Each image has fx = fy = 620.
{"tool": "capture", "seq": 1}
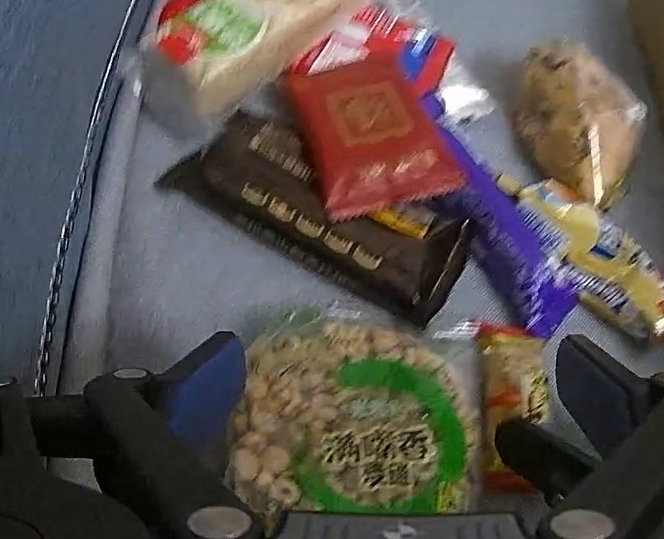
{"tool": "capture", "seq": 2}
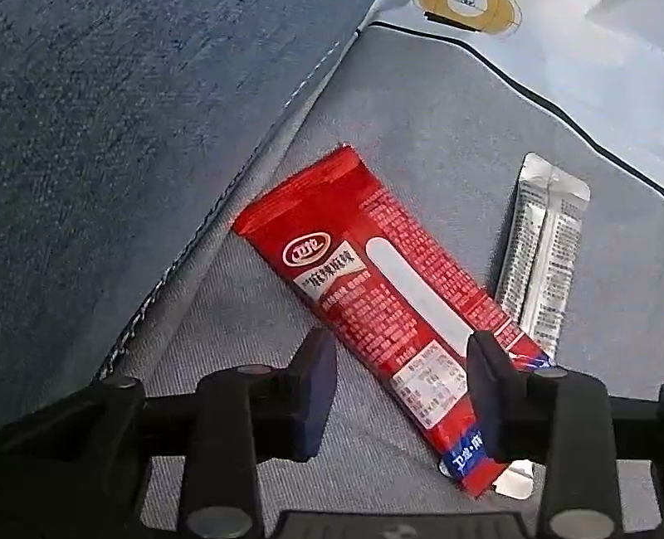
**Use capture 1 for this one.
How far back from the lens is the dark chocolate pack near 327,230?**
About 22.5 centimeters

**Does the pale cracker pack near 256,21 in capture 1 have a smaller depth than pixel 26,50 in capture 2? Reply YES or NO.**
NO

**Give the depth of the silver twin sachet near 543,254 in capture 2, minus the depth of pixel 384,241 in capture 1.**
4.5 centimeters

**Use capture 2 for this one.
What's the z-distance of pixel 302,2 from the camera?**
About 14.0 centimeters

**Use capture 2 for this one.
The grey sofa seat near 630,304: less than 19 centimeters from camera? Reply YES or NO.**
NO

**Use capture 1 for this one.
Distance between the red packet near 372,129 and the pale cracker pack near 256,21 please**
About 6.7 centimeters

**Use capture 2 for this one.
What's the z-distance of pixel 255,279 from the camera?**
About 23.3 centimeters

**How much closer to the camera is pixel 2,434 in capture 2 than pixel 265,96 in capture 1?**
17.1 centimeters

